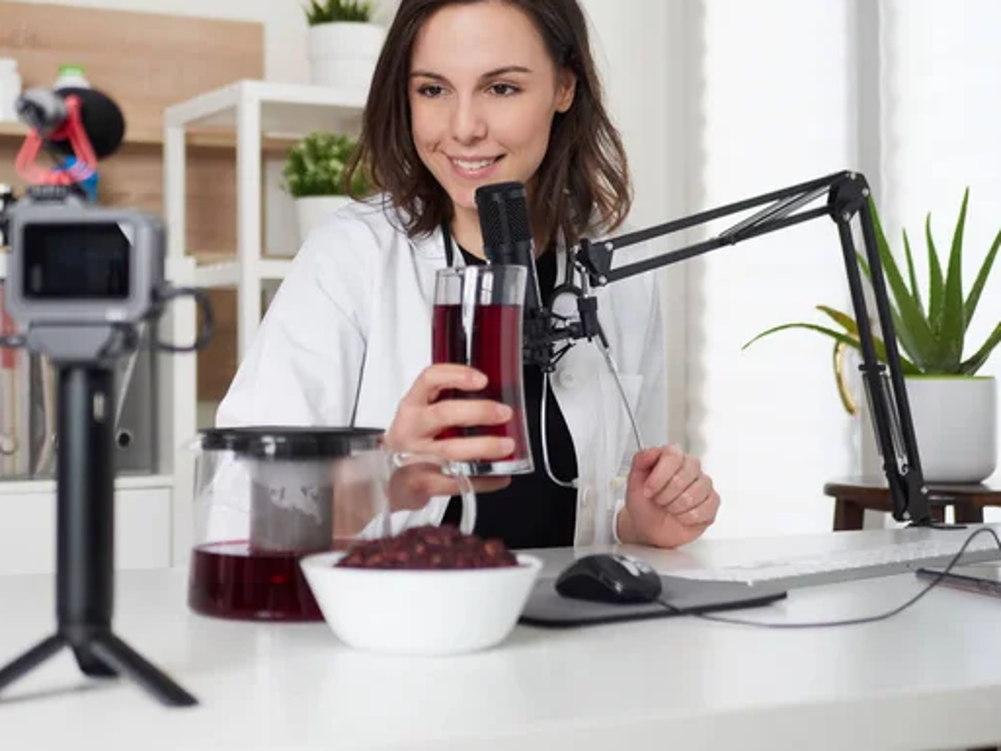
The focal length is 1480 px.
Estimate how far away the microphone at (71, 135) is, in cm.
79.0
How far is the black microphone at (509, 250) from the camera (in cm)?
126.5
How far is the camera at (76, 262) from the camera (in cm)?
76.6
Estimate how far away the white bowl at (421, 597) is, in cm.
91.7
